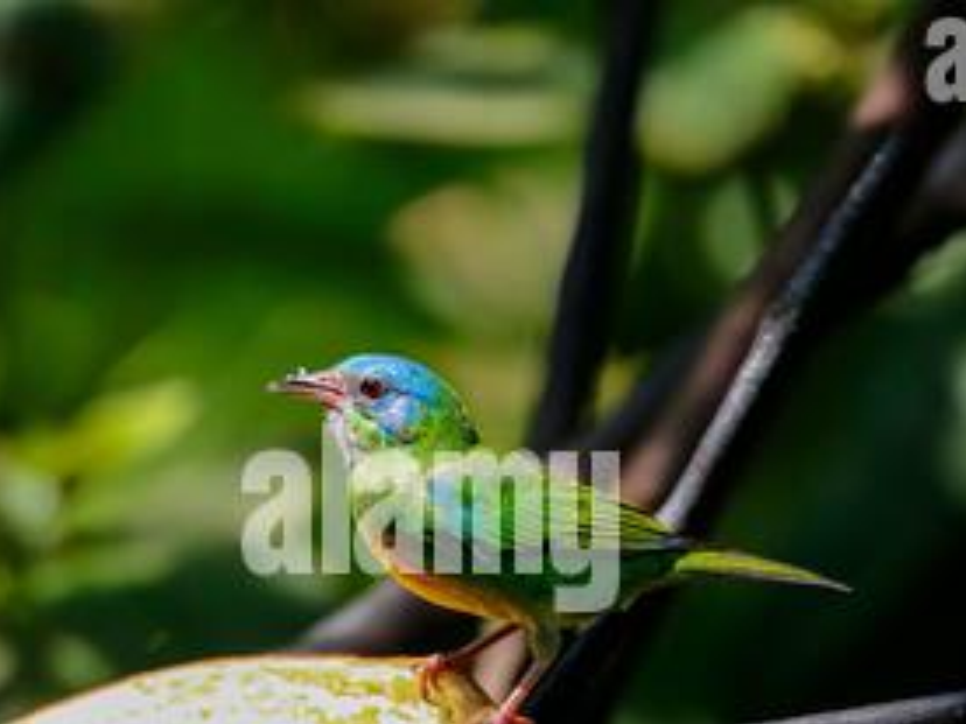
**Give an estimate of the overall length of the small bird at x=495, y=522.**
~12.0 cm

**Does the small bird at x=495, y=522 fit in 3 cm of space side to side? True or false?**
False

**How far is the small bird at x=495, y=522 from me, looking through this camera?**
~81.1 cm

